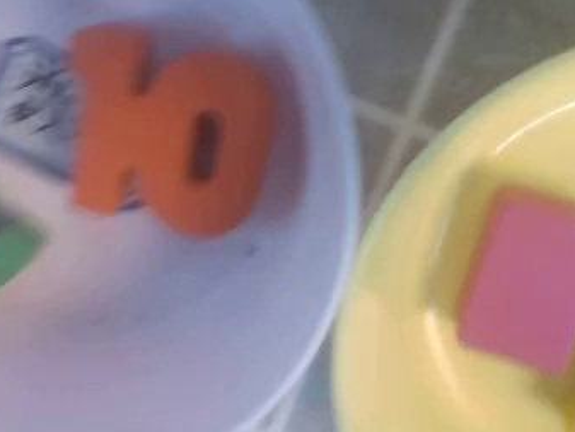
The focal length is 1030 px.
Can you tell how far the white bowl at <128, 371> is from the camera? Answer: Approximately 21.1 centimetres
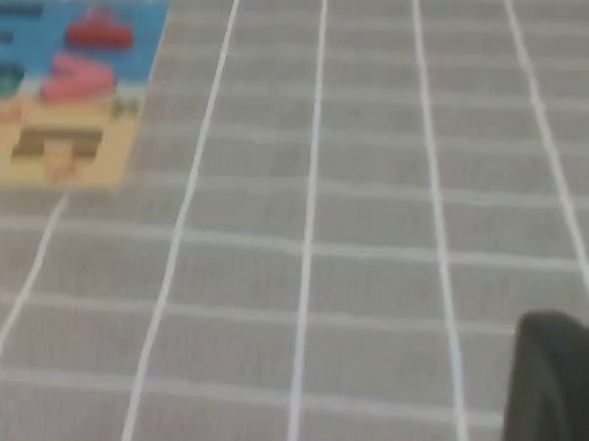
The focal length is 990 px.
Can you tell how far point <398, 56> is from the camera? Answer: Approximately 47.7 centimetres
